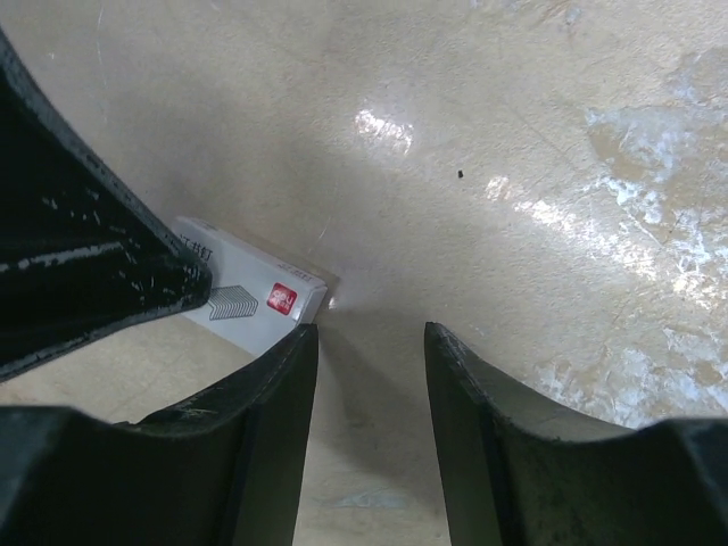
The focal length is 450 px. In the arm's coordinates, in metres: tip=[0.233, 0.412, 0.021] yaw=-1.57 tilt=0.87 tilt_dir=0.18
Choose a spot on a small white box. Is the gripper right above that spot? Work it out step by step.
Small white box: at (264, 296)
Where the gripper would land: (373, 331)
Offset right in the image ≈ -0.032 m
Offset up in the image ≈ 0.012 m
Image right, in the arm's axes = (cos(yaw), sin(yaw)) = (cos(-1.57), sin(-1.57)) = (0.001, -1.000)
Image up, in the arm's axes = (-sin(yaw), cos(yaw)) = (1.000, 0.001)
Move = offset right × image right + offset up × image up = -0.032 × (0.001, -1.000) + 0.012 × (1.000, 0.001) = (0.012, 0.032) m
New position = tip + move = (0.233, 0.412) + (0.012, 0.032) = (0.245, 0.444) m
Length of the move = √(0.012² + 0.032²) = 0.034 m
Lined up (within 0.02 m)? 0.034 ≥ 0.02, so no
